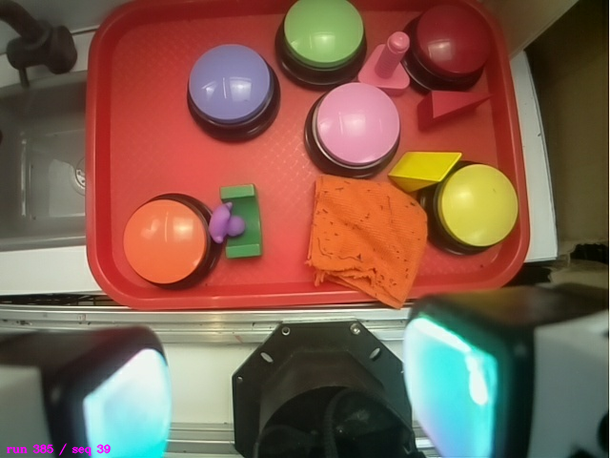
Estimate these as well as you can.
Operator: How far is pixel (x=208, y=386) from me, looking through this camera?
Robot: 28.0 cm.
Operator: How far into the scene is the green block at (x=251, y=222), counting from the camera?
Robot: 27.4 cm.
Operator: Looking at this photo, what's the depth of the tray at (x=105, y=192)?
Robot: 28.4 cm.
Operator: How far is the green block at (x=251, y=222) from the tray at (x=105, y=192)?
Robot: 14.1 cm.
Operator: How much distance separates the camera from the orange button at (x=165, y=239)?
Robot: 25.5 cm.
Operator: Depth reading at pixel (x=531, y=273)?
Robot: 29.5 cm.
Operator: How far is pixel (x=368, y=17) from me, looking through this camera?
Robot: 30.2 cm.
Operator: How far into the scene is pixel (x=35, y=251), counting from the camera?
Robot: 28.3 cm.
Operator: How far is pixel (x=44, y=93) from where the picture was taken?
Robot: 29.2 cm.
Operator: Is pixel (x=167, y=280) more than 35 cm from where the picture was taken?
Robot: No.
